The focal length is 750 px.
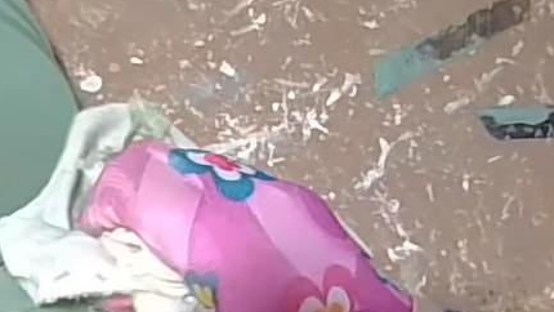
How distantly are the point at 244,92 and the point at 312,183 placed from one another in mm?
58

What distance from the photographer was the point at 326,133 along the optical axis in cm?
38.5

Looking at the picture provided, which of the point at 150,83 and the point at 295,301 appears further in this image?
the point at 150,83

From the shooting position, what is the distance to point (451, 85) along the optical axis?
15.59 inches

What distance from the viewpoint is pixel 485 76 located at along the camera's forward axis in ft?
1.307

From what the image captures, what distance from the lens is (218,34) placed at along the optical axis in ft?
1.280

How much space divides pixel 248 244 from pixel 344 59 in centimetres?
19.4

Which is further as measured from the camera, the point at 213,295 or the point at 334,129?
the point at 334,129

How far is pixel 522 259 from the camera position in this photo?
1.247 feet

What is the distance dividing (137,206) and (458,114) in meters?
0.223

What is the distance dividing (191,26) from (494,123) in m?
0.165

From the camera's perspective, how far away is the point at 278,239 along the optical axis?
0.226 m

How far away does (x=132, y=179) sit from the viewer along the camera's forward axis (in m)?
0.222

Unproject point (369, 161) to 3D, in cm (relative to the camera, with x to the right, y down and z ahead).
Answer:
(4.7, 0.3, 38.5)

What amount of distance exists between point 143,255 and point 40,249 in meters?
0.030

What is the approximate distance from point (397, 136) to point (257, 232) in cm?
18.3

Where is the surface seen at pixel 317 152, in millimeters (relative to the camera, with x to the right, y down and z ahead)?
(21, -2, 384)

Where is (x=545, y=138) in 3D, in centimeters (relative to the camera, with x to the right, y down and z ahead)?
(14.0, -0.9, 39.3)

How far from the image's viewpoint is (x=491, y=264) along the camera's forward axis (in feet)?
1.245

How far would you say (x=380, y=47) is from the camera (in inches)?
15.61
